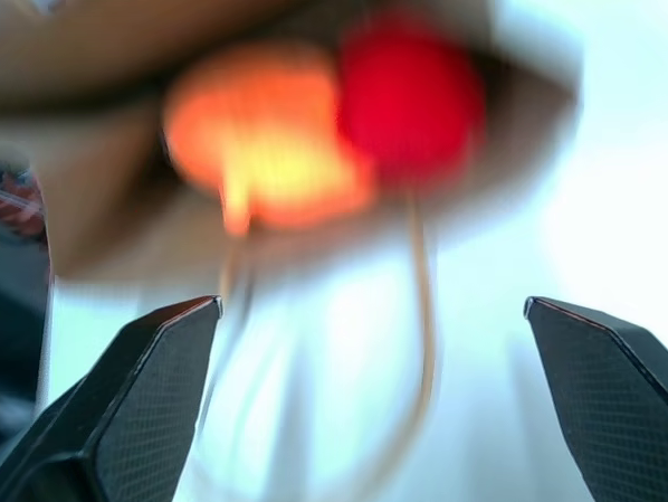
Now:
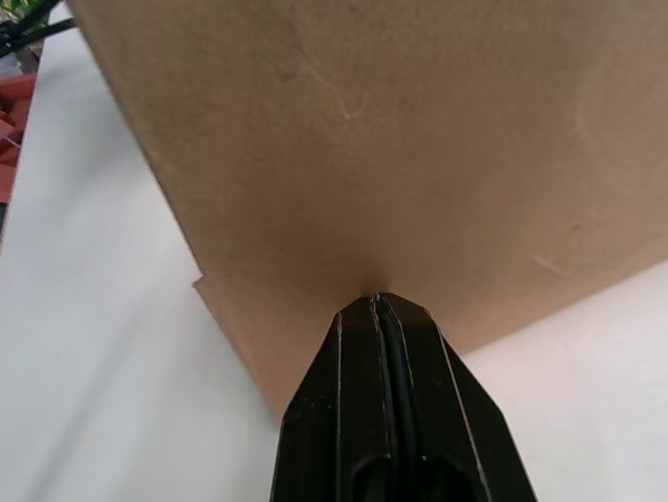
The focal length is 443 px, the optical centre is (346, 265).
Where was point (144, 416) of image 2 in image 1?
[181, 476]
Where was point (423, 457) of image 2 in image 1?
on the gripper
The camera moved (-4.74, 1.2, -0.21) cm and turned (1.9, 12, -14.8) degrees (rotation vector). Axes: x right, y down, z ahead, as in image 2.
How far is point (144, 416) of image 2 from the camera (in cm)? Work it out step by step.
Same point in image 1: (181, 476)
Lens distortion: small
Without the rotation = (181, 476) rotated by (-1.9, -12, 14.8) degrees = (1, 453)
Disparity in x = 1 - 144 = -143 px
Pixels from centre = 1 - 346 = -345 px
Depth = (focal length * move right - pixels from centre * move ahead) / disparity = (443 * (-4.74) - (-345) * (-0.21)) / (-143) = (-2099.82 - 72.45) / (-143) = -2172.27 / (-143) = 15.2 cm
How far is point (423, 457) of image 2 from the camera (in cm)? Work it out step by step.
Same point in image 1: it moves with the camera, so can't triangulate
Depth by eye ~ 5.6 cm
